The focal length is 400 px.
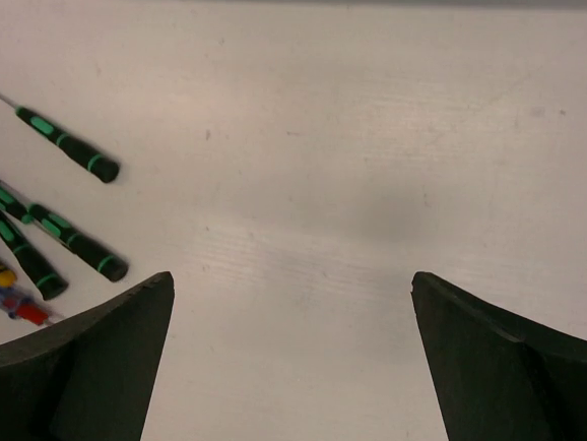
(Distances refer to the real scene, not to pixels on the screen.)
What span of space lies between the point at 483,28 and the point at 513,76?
0.033 meters

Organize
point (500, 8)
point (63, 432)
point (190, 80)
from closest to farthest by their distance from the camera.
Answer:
point (63, 432) → point (500, 8) → point (190, 80)

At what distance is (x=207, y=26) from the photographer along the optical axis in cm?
27.5

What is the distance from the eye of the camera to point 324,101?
0.858ft

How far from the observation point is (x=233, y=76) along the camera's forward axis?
0.275 meters

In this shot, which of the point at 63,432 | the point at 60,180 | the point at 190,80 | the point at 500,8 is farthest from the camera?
the point at 60,180

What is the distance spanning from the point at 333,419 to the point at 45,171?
0.969ft

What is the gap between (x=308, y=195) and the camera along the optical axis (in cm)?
27.1

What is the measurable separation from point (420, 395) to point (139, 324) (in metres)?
0.219

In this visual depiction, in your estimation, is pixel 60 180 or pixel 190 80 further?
pixel 60 180

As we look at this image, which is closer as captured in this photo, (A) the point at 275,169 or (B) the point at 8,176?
(A) the point at 275,169

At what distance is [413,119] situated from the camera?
25.0 centimetres

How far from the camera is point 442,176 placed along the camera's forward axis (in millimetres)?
249

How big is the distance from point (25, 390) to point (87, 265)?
279mm

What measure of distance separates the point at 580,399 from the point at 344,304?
21.4cm

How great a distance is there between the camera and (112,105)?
299mm

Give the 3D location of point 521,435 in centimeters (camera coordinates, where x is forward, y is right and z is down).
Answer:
(7.9, 4.6, 4.3)

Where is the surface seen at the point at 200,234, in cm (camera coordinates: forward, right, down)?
(29.4, -6.8, 1.0)

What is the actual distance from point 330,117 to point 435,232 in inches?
3.95

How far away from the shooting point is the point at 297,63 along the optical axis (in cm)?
26.3

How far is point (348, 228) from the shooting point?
267mm

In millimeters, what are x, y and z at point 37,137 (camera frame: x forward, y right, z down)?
(319, -206, -66)

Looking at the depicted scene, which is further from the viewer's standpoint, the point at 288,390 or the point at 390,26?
the point at 288,390
